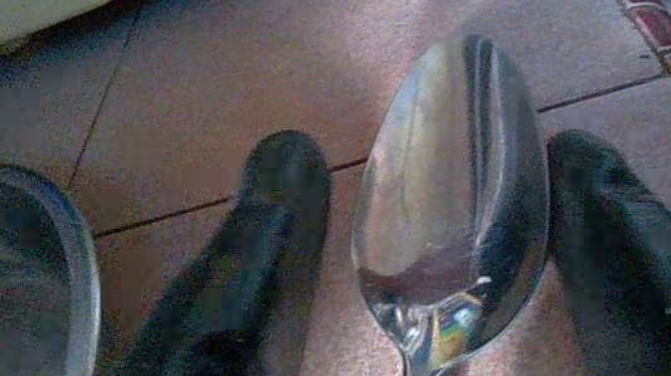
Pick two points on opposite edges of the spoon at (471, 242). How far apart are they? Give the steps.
Physical size ≈ 3.8 cm
Edges: (354, 239), (547, 245)
Apparent size = √((547 − 354)² + (245 − 239)²) = 193 px
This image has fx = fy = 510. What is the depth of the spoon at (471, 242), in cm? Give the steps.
Depth = focal length × physical size ÷ apparent size = 510 × 3.8 ÷ 193 = 10.0 cm
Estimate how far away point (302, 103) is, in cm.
15.5
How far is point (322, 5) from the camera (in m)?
0.182
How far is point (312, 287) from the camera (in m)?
0.093
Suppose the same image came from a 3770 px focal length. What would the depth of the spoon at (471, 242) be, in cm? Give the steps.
Depth = focal length × physical size ÷ apparent size = 3770 × 3.8 ÷ 193 = 74.2 cm
